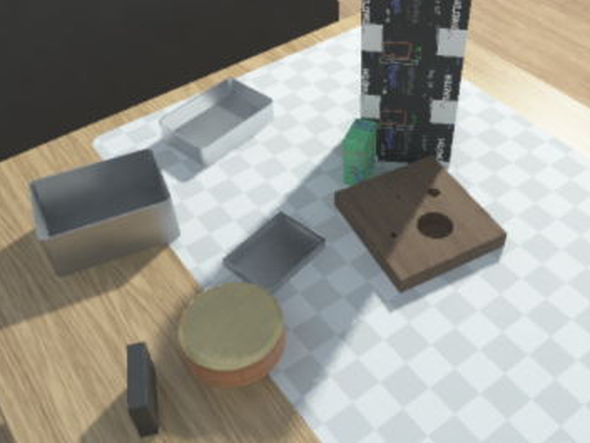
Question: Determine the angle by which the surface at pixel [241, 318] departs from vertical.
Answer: Roughly 90°.

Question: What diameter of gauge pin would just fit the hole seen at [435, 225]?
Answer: Roughly 3.5 cm.

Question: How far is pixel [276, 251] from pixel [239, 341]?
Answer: Roughly 12.6 cm.

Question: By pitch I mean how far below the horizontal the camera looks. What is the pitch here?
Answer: Roughly 47°.

